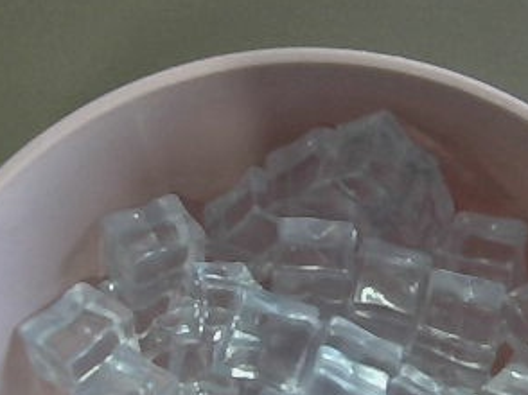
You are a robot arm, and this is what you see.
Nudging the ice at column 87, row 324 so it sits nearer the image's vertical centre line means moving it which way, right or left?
Right.

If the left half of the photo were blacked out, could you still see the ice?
No.

